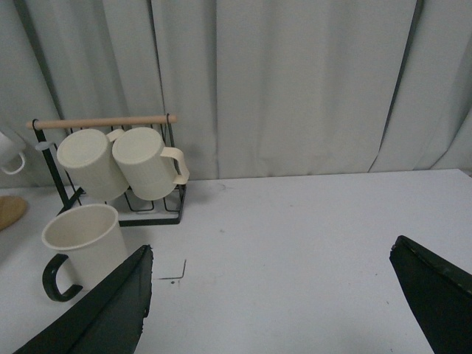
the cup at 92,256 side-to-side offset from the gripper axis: Left 7.4 inches.
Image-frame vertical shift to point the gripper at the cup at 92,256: Down.
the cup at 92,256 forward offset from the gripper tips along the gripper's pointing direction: 7.5 inches.
